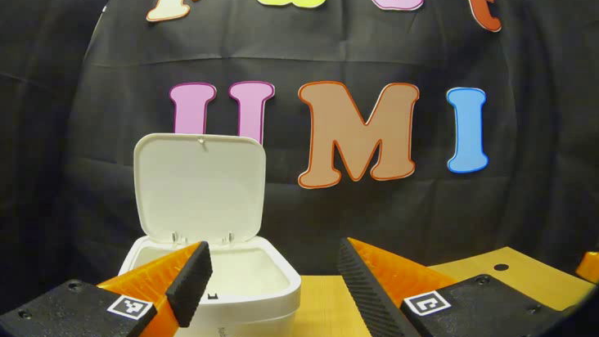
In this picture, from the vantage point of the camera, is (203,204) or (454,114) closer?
(203,204)

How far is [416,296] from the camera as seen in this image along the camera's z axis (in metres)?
0.084

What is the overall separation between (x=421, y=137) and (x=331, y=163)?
26.5 centimetres

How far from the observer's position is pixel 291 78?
629 millimetres

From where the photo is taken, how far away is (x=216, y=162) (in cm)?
34.8

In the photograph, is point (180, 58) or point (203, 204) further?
point (180, 58)

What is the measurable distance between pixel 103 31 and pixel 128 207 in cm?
73.3

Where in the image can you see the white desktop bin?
(233, 322)

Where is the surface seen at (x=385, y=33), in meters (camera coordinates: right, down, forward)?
(0.255, -0.418, 0.609)

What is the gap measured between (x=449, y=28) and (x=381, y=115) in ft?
1.329

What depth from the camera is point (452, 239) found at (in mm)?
700

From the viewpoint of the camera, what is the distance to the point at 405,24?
0.598 meters

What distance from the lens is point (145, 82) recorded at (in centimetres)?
64.7

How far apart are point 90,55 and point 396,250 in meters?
1.277

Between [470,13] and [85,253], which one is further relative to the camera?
[85,253]

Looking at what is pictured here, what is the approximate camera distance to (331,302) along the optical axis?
22.86 inches

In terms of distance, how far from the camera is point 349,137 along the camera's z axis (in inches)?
25.20

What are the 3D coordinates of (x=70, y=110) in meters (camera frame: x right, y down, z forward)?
(-0.797, -0.185, 0.620)
